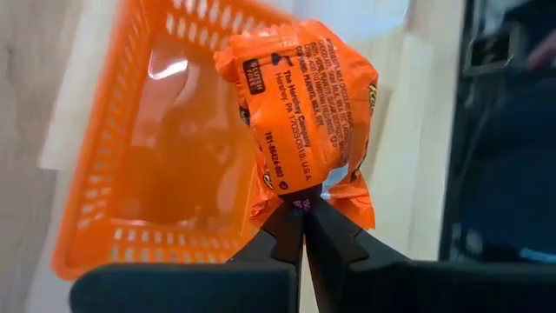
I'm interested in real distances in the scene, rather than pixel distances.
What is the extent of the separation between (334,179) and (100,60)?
0.528 feet

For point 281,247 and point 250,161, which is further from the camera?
point 250,161

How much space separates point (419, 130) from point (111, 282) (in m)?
0.316

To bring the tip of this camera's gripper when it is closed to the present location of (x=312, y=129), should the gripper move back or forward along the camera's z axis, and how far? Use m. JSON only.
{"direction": "back", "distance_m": 0.026}

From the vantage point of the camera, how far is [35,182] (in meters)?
0.154

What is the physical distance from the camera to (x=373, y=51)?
0.270 metres

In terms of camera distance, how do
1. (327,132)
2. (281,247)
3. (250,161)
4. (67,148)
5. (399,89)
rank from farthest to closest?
(399,89) → (250,161) → (67,148) → (327,132) → (281,247)

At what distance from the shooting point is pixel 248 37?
3.31 inches

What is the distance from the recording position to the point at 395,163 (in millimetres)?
281

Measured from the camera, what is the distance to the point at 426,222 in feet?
0.990

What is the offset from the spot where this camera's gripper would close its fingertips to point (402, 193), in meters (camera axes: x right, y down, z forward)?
(0.115, 0.016, 0.176)

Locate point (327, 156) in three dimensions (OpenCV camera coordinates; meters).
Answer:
(0.015, -0.001, 0.086)

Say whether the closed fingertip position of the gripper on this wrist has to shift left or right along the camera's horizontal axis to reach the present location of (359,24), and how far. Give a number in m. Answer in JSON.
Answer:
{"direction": "right", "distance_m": 0.064}

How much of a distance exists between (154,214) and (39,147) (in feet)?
0.236

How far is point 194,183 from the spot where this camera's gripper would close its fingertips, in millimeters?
106

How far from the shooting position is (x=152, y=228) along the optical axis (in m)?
0.173

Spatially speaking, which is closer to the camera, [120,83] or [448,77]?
[120,83]

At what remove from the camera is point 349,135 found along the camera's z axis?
0.090 m

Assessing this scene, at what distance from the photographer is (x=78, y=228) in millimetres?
119

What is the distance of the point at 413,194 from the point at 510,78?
0.543 feet

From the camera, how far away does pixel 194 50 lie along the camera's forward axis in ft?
0.625

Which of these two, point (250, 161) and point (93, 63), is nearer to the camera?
point (93, 63)

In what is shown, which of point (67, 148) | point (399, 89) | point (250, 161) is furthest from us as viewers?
point (399, 89)

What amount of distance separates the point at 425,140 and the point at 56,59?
321 millimetres

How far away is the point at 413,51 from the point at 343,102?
0.849 ft

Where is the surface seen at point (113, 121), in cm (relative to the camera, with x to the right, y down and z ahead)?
(-8.4, -1.9, 14.0)

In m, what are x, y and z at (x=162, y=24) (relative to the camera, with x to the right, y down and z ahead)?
(-0.074, -0.084, 0.175)
